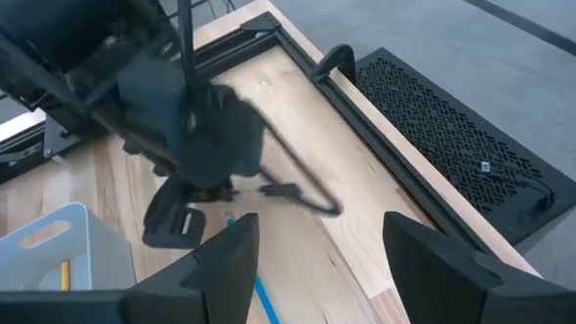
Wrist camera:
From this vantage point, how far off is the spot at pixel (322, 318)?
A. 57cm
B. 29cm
B
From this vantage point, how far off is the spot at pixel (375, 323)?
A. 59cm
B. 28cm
B
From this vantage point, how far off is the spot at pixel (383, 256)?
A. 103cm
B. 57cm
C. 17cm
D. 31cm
D
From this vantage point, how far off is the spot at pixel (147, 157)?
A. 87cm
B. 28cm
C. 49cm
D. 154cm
B
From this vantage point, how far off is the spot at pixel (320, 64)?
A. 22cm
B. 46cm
B
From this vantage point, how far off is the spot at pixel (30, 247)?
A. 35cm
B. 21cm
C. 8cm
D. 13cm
A
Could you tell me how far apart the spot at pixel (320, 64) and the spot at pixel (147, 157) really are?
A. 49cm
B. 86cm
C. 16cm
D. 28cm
D
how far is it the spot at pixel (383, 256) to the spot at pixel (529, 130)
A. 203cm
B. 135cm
B
